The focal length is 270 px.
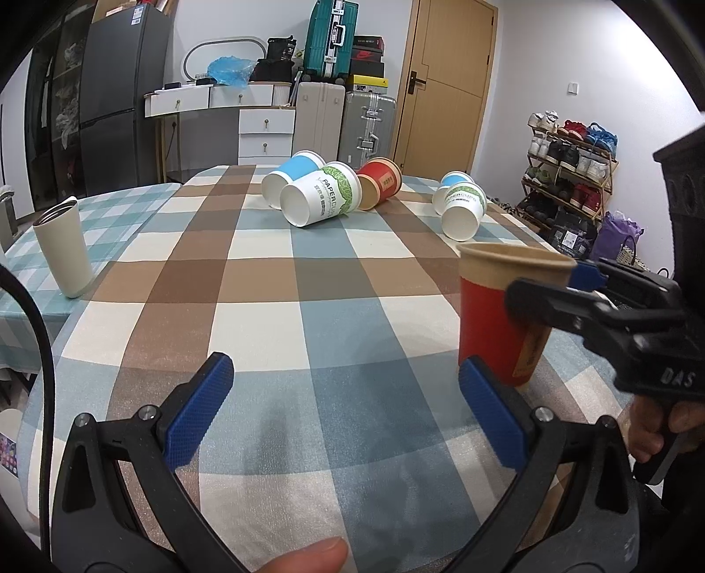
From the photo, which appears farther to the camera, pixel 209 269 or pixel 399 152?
pixel 399 152

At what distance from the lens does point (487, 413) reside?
0.09m

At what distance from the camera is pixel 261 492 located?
102mm

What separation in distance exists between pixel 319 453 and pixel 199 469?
0.223 ft

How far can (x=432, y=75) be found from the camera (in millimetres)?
2446

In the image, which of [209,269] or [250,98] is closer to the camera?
[209,269]

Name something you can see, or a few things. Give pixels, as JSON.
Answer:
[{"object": "beige tumbler", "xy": [64, 247]}]

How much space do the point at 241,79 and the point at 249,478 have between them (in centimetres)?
230.0

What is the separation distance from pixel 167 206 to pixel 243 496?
446 millimetres

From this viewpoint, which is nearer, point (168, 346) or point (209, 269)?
point (168, 346)

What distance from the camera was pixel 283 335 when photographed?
19.6 centimetres

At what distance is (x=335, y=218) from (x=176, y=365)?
29.0 centimetres

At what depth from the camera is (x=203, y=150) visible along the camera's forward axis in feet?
7.49

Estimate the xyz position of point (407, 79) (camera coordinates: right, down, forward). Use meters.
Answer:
(0.701, -2.342, 2.456)

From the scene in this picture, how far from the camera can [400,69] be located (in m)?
2.35

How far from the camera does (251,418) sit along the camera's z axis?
0.14 m

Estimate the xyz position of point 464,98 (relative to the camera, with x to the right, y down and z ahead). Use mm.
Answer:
(1505, -2340, 2653)

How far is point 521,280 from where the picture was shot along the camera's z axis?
0.355 ft
